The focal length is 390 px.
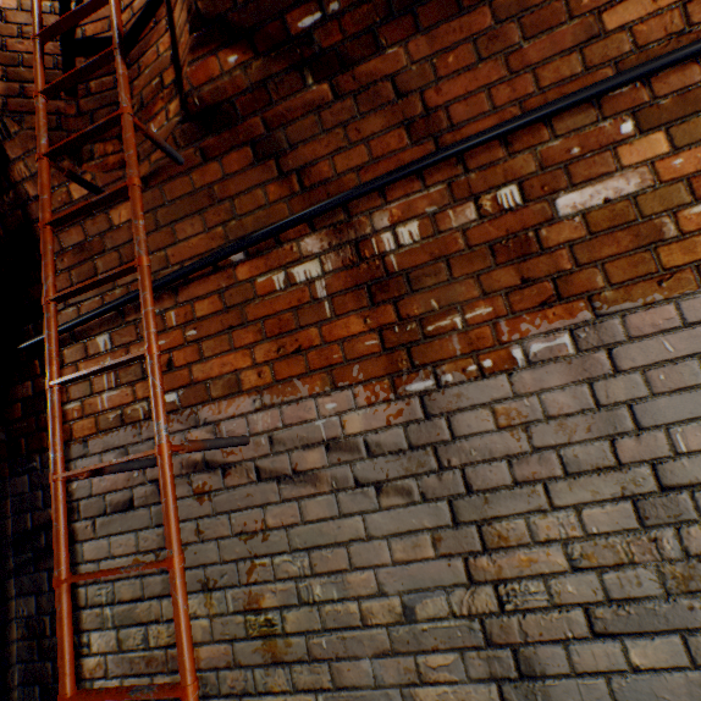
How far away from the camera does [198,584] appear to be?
159 cm

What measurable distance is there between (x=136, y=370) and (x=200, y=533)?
2.58 ft

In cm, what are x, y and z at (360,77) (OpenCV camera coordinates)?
(4, -107, 152)

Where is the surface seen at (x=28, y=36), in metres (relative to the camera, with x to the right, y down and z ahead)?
(-1.63, -1.59, 1.94)

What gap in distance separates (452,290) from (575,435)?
2.07ft

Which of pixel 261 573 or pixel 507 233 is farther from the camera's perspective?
pixel 261 573

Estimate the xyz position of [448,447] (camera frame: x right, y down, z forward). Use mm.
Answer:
(344, 341, 1384)

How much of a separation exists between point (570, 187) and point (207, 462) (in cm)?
175

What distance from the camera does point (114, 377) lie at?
1838 mm

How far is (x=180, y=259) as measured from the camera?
1772 millimetres

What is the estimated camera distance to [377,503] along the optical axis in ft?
4.69

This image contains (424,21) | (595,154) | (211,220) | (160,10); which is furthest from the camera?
(160,10)

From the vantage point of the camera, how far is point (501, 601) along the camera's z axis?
1277 millimetres

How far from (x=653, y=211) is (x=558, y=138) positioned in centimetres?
40

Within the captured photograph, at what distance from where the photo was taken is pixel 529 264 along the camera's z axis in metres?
1.38

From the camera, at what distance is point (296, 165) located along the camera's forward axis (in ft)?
5.32

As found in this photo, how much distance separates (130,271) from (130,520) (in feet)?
3.67

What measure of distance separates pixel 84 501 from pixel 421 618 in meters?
1.56

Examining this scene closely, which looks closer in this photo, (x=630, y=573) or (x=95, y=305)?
(x=630, y=573)

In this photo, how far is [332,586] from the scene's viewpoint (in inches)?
56.5

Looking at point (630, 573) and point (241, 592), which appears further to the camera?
point (241, 592)

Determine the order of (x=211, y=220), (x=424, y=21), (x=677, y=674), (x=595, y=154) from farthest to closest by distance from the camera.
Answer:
(x=211, y=220) → (x=424, y=21) → (x=595, y=154) → (x=677, y=674)

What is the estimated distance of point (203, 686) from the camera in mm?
1522
